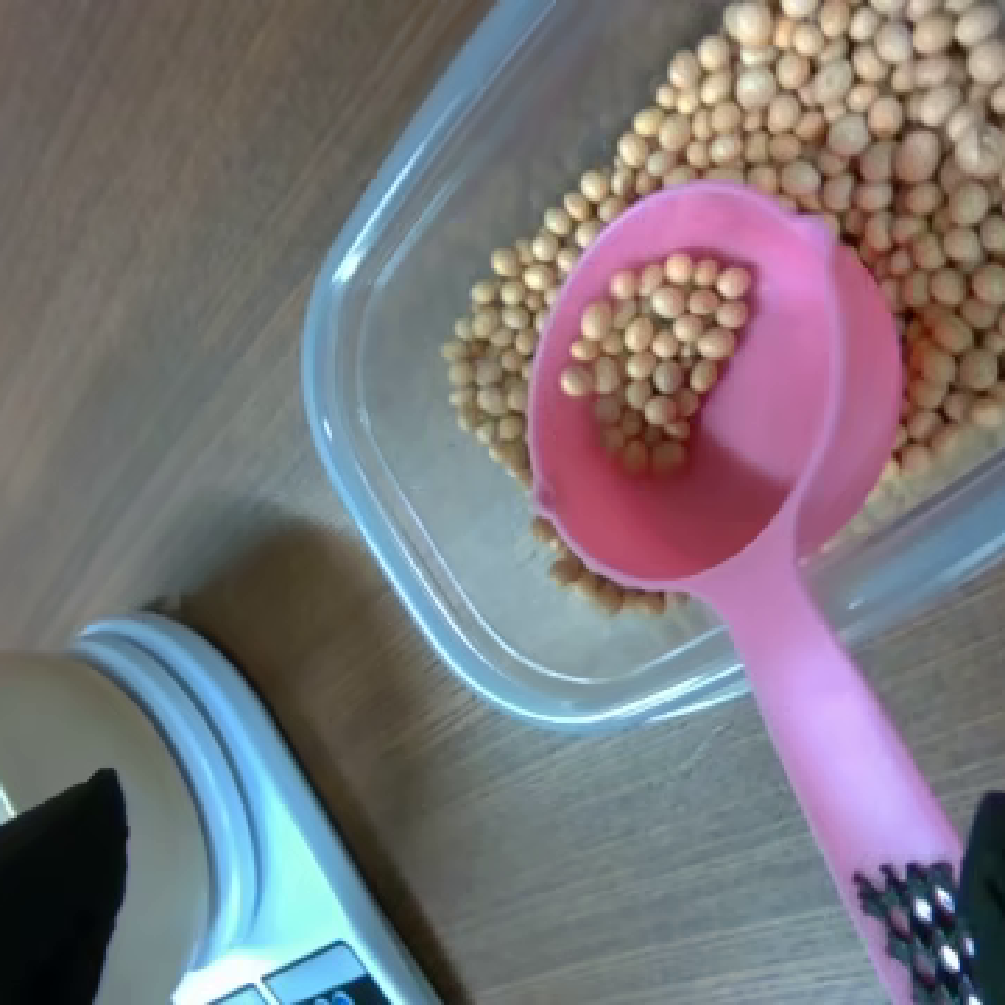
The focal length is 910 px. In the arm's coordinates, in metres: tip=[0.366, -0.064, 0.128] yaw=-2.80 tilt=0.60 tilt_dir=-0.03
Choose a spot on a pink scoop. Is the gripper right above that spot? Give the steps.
Pink scoop: pixel (707, 531)
Spot straight below the gripper: (750, 650)
Gap right in the picture ≈ -0.022 m
Gap up in the picture ≈ 0.009 m
Picture right, in the arm's axes = (cos(yaw), sin(yaw)) = (cos(-2.80), sin(-2.80)) = (-0.942, -0.335)
Picture up, in the arm's axes = (-sin(yaw), cos(yaw)) = (0.335, -0.942)
Move = gap right * picture right + gap up * picture up = -0.022 * (-0.942, -0.335) + 0.009 * (0.335, -0.942) = (0.024, -0.001) m
New position = tip + move = (0.366, -0.064) + (0.024, -0.001) = (0.390, -0.065) m
Distance to move = sqrt(0.024^2 + (-0.001)^2) = 0.024 m
Lined up (within 0.02 m)? 0.024 >= 0.02, so no
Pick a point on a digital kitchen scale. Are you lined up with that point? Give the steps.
Digital kitchen scale: pixel (297, 947)
Spot straight below the gripper: (750, 650)
Gap right in the picture ≈ -0.190 m
Gap up in the picture ≈ -0.183 m
Picture right, in the arm's axes = (cos(yaw), sin(yaw)) = (cos(-2.80), sin(-2.80)) = (-0.942, -0.335)
Picture up, in the arm's axes = (-sin(yaw), cos(yaw)) = (0.335, -0.942)
Move = gap right * picture right + gap up * picture up = -0.190 * (-0.942, -0.335) + (-0.183) * (0.335, -0.942) = (0.118, 0.236) m
New position = tip + move = (0.366, -0.064) + (0.118, 0.236) = (0.484, 0.172) m
Distance to move = sqrt(0.118^2 + 0.236^2) = 0.264 m
Lined up (within 0.02 m)? 0.264 >= 0.02, so no
